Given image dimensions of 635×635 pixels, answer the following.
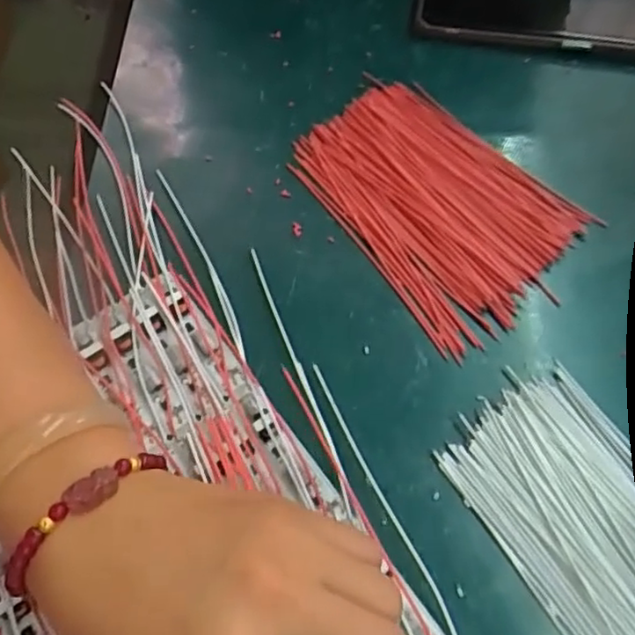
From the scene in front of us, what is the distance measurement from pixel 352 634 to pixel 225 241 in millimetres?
208

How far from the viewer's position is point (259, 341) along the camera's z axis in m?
0.31

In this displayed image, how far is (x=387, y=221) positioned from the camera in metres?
0.34

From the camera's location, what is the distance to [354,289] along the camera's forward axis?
32.5 cm

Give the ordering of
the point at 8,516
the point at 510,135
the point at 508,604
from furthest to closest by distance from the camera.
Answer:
the point at 510,135 > the point at 508,604 > the point at 8,516

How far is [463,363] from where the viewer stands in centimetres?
30.7

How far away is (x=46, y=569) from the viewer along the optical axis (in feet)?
0.68

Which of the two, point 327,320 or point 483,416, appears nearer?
point 483,416

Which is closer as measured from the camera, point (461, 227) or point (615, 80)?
point (461, 227)

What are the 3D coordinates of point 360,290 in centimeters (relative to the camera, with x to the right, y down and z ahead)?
(2.2, -1.4, 32.4)

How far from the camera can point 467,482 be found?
0.28 metres

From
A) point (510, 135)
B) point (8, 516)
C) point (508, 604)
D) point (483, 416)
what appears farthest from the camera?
point (510, 135)

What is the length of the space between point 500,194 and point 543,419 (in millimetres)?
124

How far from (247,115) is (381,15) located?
11.7 centimetres

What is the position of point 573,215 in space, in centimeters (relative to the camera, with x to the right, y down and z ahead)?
(13.6, -5.4, 34.2)

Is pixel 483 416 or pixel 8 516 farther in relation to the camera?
pixel 483 416

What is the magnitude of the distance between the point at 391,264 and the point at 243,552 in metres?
0.18

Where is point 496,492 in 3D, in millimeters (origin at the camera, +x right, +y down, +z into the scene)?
(76, 75, 273)

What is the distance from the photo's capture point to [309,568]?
0.20m

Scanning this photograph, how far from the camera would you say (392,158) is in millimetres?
354

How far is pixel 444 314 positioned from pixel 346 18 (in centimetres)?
22.1

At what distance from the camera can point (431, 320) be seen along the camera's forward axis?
0.32 m

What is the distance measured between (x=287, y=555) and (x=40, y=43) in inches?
65.87
